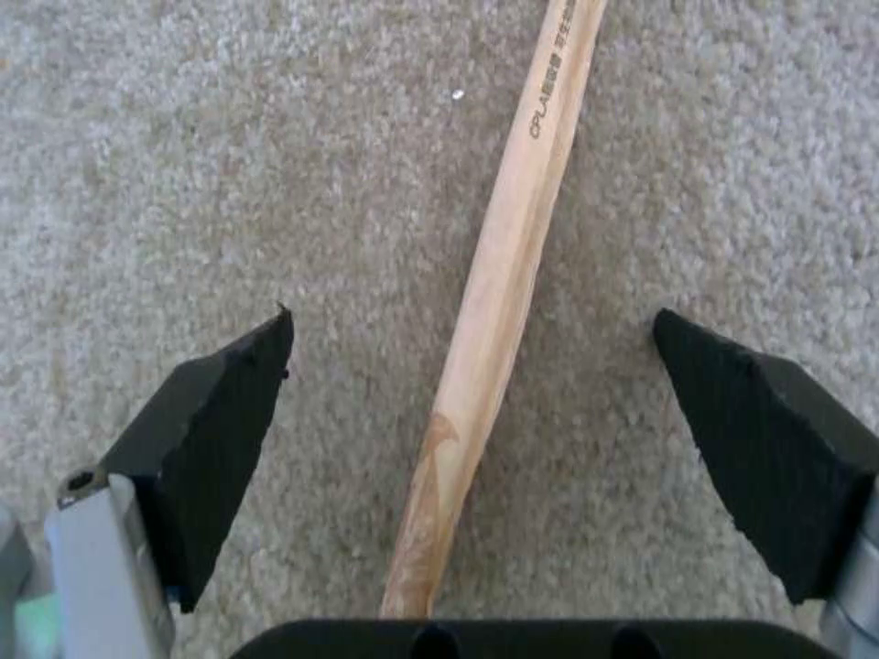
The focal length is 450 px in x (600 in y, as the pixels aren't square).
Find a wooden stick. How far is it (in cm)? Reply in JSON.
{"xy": [493, 314], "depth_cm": 11.0}
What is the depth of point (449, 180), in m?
0.132
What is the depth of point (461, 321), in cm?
11.2
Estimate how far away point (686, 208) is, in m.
0.123
